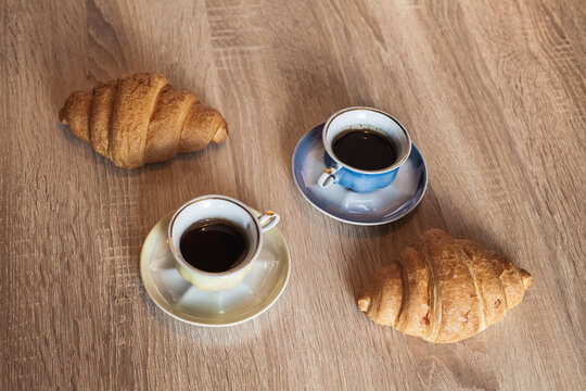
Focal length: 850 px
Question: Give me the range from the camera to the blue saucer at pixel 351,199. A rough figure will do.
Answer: 28 inches

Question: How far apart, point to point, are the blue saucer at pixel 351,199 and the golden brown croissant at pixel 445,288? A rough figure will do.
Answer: 5 inches

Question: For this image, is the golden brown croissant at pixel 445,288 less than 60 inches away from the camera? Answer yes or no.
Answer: Yes

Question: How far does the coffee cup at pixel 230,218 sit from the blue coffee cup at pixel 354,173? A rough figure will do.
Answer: 4 inches

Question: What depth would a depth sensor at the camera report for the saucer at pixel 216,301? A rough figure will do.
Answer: 25 inches

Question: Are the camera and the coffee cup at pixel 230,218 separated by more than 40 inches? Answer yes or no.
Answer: No

